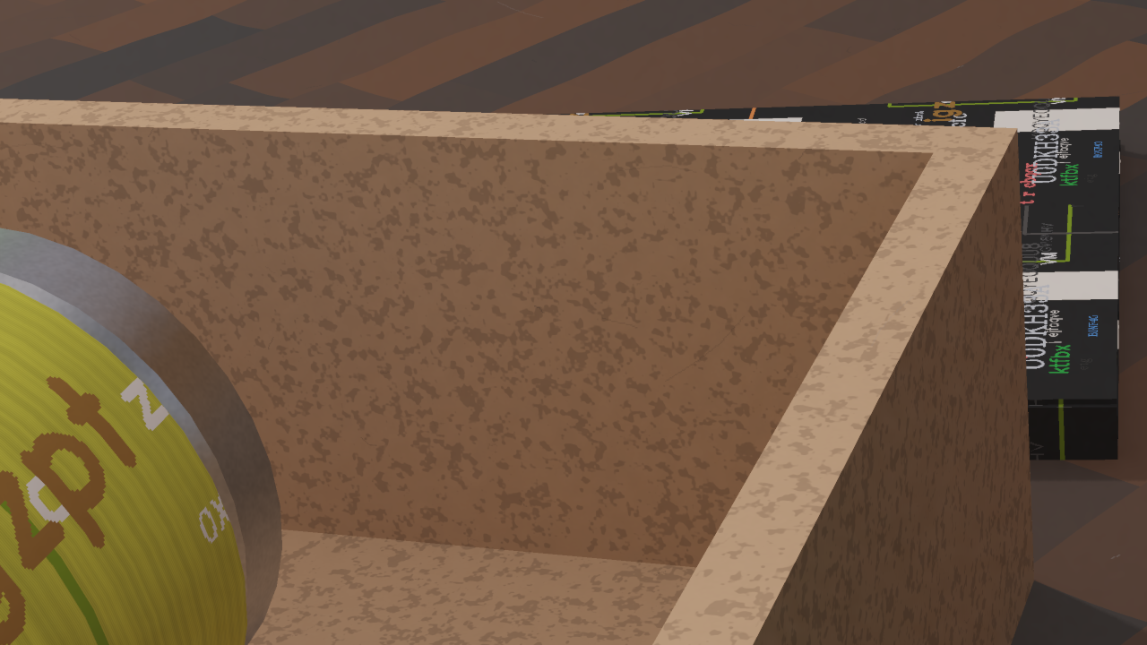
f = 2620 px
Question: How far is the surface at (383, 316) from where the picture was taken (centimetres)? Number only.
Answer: 41.1

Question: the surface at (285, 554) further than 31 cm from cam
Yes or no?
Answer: yes

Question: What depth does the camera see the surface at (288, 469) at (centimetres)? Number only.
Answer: 43.1

